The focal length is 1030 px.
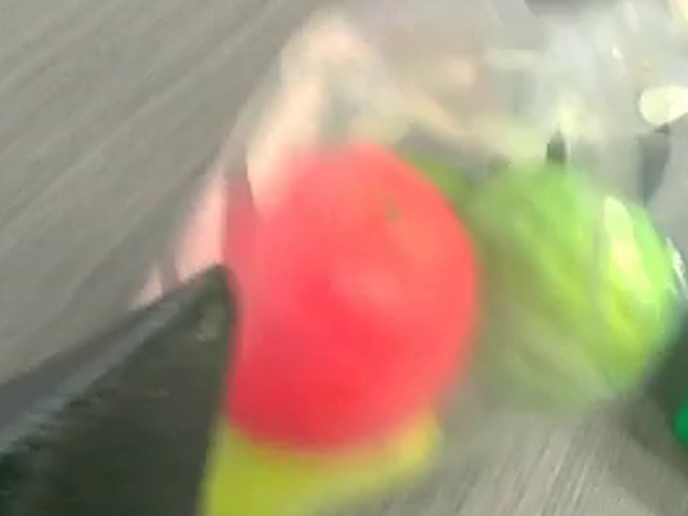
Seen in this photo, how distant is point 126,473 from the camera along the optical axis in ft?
0.382

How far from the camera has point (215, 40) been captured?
468 millimetres

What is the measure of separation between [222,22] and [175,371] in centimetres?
36.6

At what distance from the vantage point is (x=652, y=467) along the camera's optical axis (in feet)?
1.327

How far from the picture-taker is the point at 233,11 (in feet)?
1.579

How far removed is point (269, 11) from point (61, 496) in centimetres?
41.0

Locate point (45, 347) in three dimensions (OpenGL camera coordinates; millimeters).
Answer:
(-97, -29, -371)

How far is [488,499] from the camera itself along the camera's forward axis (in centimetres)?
38.0

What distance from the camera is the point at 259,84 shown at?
46.1 centimetres

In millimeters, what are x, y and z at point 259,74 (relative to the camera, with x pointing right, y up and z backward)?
(-36, 82, -464)

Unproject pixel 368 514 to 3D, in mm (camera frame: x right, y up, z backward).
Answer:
(10, -88, -366)

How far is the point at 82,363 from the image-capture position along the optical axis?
11.9 cm

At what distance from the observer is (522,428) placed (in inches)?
15.75

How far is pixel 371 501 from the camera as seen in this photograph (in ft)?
1.208
